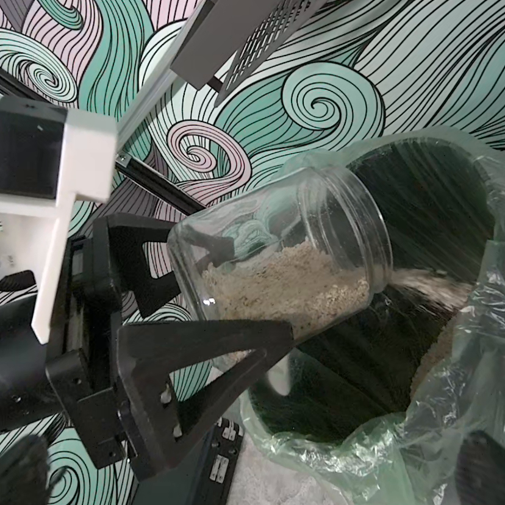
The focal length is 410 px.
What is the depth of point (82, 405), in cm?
17.6
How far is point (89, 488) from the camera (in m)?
0.73
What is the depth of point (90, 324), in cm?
19.8
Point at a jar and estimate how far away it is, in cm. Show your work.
Position in the image: (287, 251)
Edges: (186, 302), (382, 220)
Apparent size = √((382 - 186)² + (302 - 220)²) = 212 px
Physical size ≈ 11.2 cm
Distance from the camera = focal length · physical size / apparent size = 410 · 11.2 / 212 = 21.7 cm
